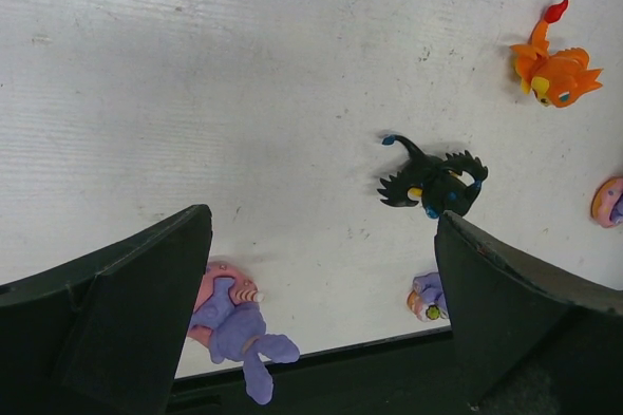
**With the camera held level facing south, which way from centre lies the orange toy located at 560,78, east or west?**
west

**If this photo were rotated 180 degrees, which would then sit nearer the top edge, the black toy located at 428,176 or the orange toy located at 560,78?**
the black toy

**Which way, left or right in the image, would the black toy located at 428,176 be shoved if the orange toy located at 560,78 were pushed straight into it?**
left

**Swiping the black toy located at 428,176 toward the gripper: left or right, from the camera's view?**
left

